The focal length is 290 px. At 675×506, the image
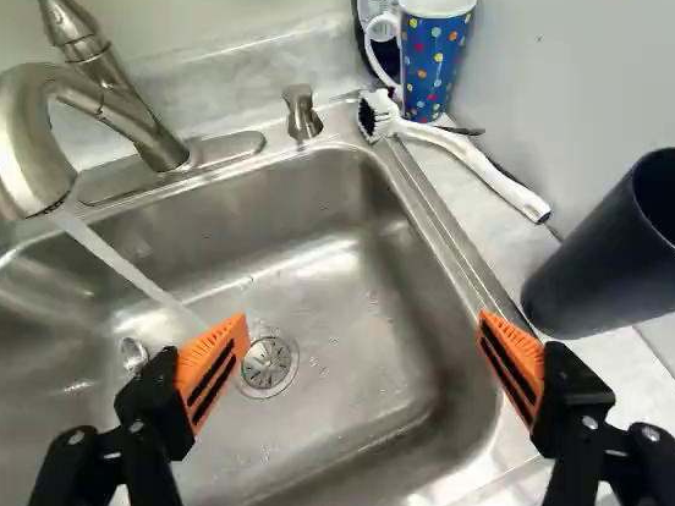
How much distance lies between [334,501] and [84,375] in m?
0.439

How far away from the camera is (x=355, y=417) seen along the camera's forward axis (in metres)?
0.438

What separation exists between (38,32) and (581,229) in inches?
23.42

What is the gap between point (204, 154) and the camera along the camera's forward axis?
0.426 m

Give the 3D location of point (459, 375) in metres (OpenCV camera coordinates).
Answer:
(0.150, 0.151, 0.348)

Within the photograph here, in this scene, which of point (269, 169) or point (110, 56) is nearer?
point (110, 56)

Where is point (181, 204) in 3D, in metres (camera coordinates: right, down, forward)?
(-0.220, -0.069, 0.431)

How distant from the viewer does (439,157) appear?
391 millimetres

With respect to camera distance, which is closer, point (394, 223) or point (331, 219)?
point (394, 223)

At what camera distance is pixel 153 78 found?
1.346 ft

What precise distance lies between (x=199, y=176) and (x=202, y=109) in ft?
0.393

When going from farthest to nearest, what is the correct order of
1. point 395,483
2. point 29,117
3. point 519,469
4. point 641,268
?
point 395,483
point 519,469
point 29,117
point 641,268

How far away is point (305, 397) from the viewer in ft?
1.531

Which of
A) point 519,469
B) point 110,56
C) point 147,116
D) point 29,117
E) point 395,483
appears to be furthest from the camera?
point 147,116

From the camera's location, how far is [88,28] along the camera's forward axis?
283mm

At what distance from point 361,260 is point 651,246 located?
431 millimetres

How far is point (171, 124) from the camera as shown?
46.1 centimetres

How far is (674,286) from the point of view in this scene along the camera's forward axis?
139 millimetres

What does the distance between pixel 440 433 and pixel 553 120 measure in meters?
0.377

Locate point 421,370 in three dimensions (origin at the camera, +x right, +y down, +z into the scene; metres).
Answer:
(0.130, 0.182, 0.443)

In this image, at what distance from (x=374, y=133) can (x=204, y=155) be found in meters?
0.241

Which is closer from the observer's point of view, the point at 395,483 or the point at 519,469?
the point at 519,469

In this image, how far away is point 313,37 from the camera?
16.73 inches
